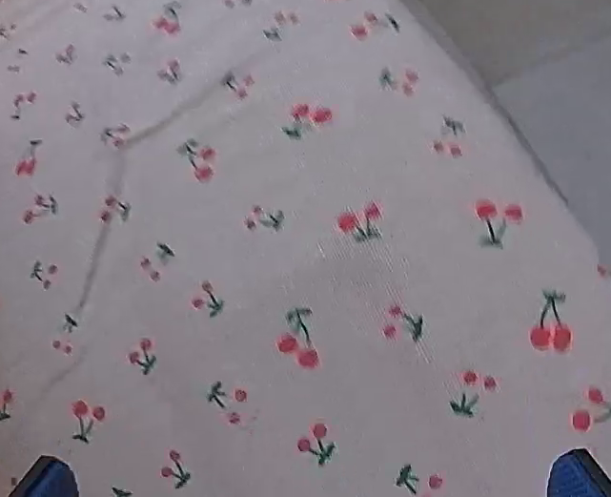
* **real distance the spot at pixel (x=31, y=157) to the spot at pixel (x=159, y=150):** 2.7 inches
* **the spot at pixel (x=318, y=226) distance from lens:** 7.4 inches
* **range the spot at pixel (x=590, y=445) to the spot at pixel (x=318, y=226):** 4.2 inches
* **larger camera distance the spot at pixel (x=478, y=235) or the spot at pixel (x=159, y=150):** The spot at pixel (x=159, y=150)
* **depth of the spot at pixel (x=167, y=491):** 6.8 inches
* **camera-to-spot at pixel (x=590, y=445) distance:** 5.7 inches
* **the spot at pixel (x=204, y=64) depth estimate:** 8.9 inches
